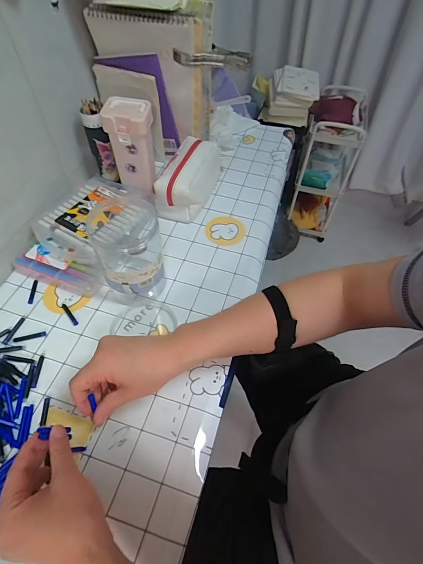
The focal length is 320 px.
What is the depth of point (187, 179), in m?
0.636
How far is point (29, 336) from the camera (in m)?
0.495
